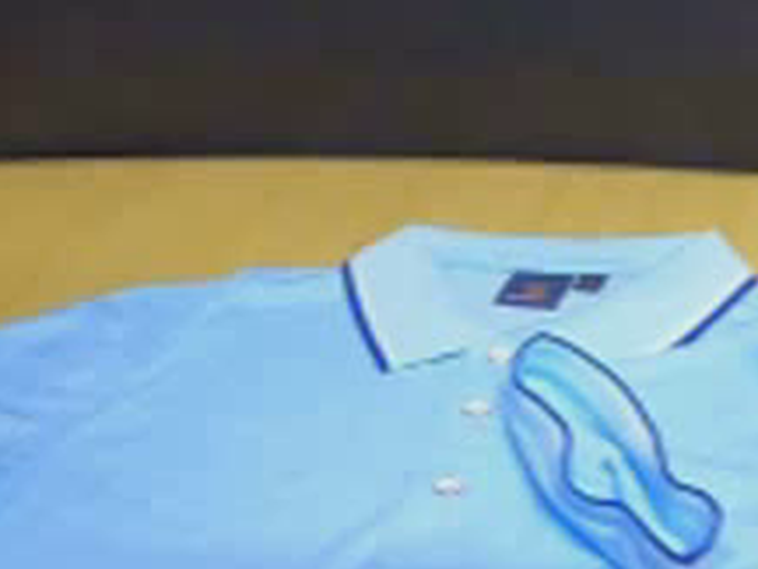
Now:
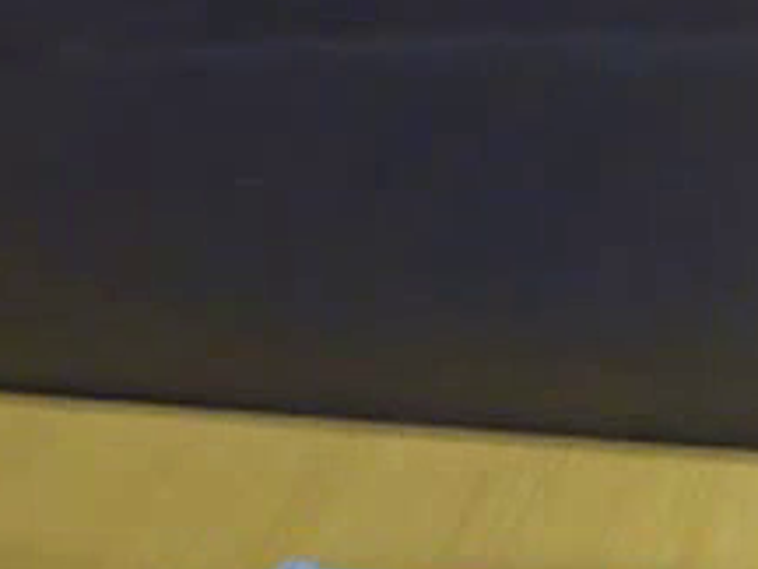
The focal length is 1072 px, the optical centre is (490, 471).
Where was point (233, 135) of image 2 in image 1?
out of view
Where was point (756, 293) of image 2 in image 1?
out of view
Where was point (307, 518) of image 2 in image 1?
[420, 211]
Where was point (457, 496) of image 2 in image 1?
[543, 197]
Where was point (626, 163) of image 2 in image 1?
out of view
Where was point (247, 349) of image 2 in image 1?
[374, 84]
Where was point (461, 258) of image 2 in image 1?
out of view
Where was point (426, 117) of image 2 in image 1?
out of view
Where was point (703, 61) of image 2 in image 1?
out of view
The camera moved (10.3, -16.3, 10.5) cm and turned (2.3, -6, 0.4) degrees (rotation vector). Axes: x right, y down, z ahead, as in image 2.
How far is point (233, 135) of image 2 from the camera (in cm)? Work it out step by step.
In image 1: out of view, so can't triangulate
Estimated depth: about 35.0 cm
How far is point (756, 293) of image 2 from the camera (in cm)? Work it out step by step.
In image 1: out of view, so can't triangulate
Estimated depth: about 36.2 cm
